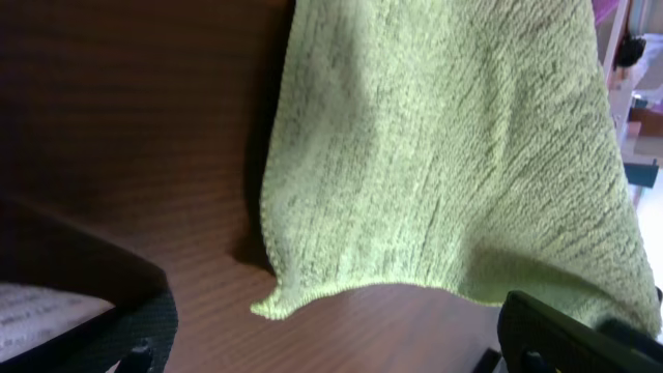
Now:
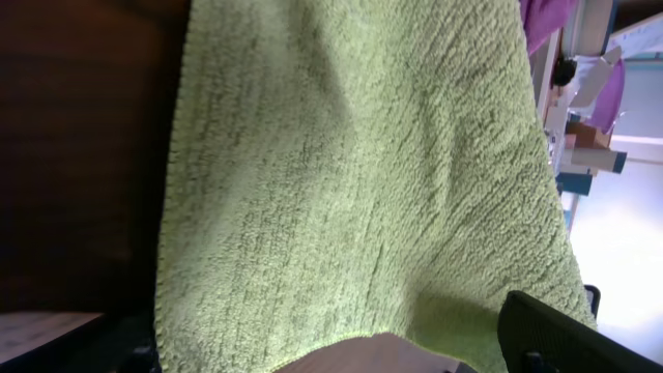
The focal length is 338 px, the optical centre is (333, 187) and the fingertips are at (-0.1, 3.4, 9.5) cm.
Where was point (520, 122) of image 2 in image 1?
[582, 72]
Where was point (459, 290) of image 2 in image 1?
[512, 244]
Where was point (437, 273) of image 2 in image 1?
[491, 227]
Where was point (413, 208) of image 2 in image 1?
[470, 164]
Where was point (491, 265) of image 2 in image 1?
[546, 216]
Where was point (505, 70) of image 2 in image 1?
[569, 22]
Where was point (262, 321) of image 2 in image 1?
[336, 239]
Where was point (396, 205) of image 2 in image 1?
[453, 161]
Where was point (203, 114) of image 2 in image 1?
[305, 59]
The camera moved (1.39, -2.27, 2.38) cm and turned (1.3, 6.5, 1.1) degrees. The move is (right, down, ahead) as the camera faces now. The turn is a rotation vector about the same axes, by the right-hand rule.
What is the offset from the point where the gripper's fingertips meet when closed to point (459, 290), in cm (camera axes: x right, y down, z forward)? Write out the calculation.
In image 1: (512, 244)
Lens distortion: small
With the camera's turn undone = (512, 244) rotated by (-1.3, -6.5, -1.1) degrees = (467, 246)
Shift in y = 246 − 290 = -44 px
Pixels from centre = 246 − 187 = 59 px
Depth = (focal length × move down − pixels from centre × move ahead) / shift = (338 × (-2.27) − 59 × 2.38) / (-44) = (-767.26 − 140.42) / (-44) = -907.68 / (-44) = 20.6 cm
Right of the camera = (x − centre x) × depth / focal length = (459 − 333) × 20.6 / 338 = 7.7 cm
Down from the camera = (y − centre y) × depth / focal length = (290 − 187) × 20.6 / 338 = 6.3 cm
From the fingertips = (right, down, depth) − fingertips = (7.7, 6.3, 20.6) − (-0.1, 3.4, 9.5) = (7.8, 2.9, 11.1) cm
Between the fingers? no
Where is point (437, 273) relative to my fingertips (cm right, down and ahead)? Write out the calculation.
In image 1: (491, 227)
Lens distortion: small
With the camera's turn undone = (491, 227) rotated by (-1.3, -6.5, -1.1) degrees = (448, 230)
Shift in y = 230 − 273 = -43 px
Pixels from centre = 230 − 187 = 43 px
Depth = (focal length × move down − pixels from centre × move ahead) / shift = (338 × (-2.27) − 43 × 2.38) / (-43) = (-767.26 − 102.34) / (-43) = -869.6 / (-43) = 20.2 cm
Right of the camera = (x − centre x) × depth / focal length = (437 − 333) × 20.2 / 338 = 6.2 cm
Down from the camera = (y − centre y) × depth / focal length = (273 − 187) × 20.2 / 338 = 5.1 cm
From the fingertips = (right, down, depth) − fingertips = (6.2, 5.1, 20.2) − (-0.1, 3.4, 9.5) = (6.3, 1.7, 10.7) cm
Between the fingers? no
